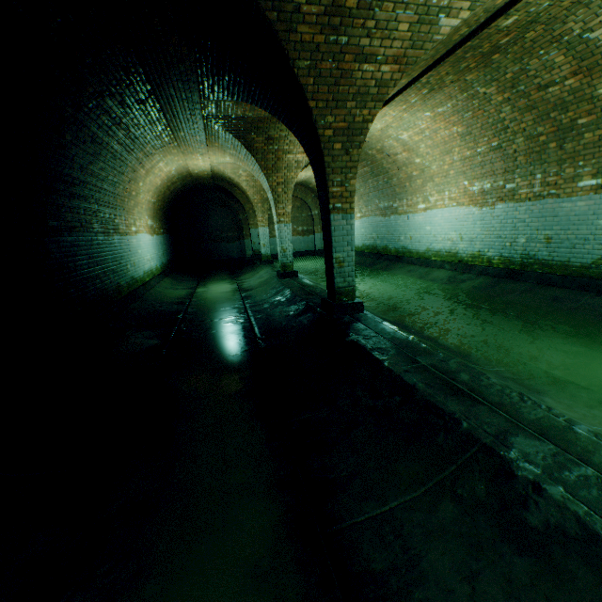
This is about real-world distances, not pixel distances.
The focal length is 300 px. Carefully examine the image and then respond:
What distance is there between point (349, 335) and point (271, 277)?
6.83 metres

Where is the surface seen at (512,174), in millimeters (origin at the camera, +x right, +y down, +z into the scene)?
(4960, -2972, 7070)

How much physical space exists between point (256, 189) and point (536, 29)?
424 inches

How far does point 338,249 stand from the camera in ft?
17.5

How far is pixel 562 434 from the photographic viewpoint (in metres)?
2.23

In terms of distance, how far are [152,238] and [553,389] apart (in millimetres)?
13168

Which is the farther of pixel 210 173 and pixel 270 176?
pixel 210 173

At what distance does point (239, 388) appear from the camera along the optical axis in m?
4.23

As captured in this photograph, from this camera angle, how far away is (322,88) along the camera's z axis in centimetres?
427

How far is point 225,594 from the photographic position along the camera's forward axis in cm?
182

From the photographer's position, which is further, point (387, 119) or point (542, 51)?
point (387, 119)

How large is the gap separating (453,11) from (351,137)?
1842 millimetres

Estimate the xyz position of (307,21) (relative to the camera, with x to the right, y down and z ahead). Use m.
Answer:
(0.07, -3.34, 3.59)

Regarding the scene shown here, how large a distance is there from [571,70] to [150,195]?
12.2 m

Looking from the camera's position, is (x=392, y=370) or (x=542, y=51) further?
(x=542, y=51)

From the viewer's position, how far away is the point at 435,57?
5297mm

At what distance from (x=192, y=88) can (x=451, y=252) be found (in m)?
8.09

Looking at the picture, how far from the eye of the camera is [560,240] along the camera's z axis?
6328mm

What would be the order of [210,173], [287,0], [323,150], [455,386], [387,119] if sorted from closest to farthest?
[455,386], [287,0], [323,150], [387,119], [210,173]

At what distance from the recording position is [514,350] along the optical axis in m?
4.70

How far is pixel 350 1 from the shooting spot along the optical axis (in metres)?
3.49

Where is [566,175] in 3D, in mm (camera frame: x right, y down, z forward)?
(5304, -2506, 6008)

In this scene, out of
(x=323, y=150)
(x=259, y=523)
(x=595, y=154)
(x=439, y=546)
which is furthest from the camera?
(x=595, y=154)
